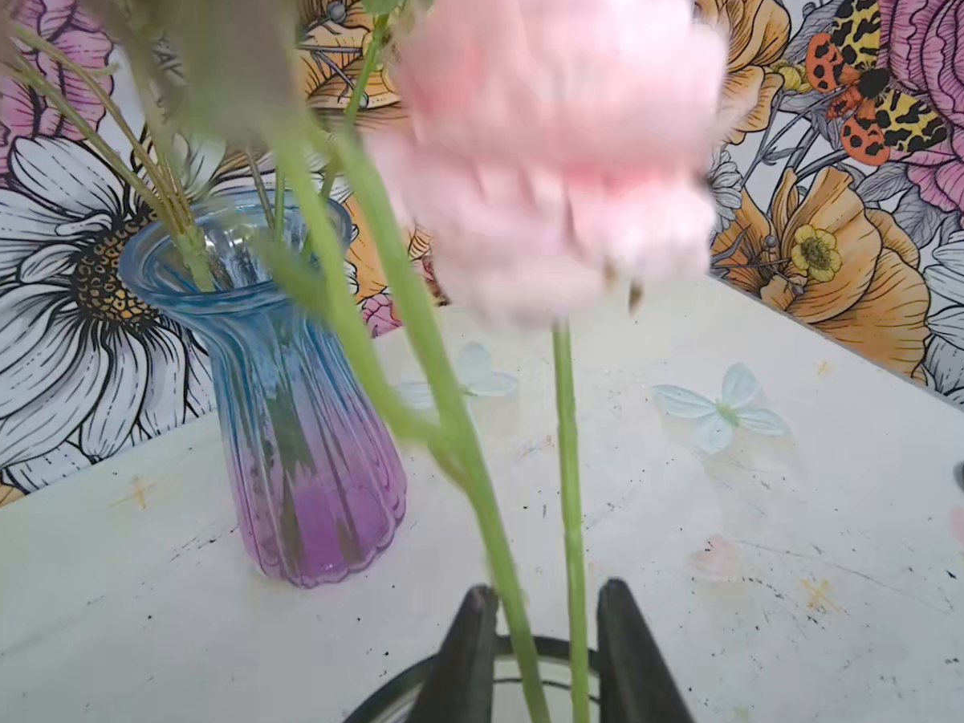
Operator: Does the end effector need a leftward or rightward shift to align with the blue vase?
[A] right
[B] left
Robot: B
Operator: What's the forward offset of the blue vase from the fingertips along the tool axis?
[A] 18.4 cm
[B] 31.1 cm
Robot: A
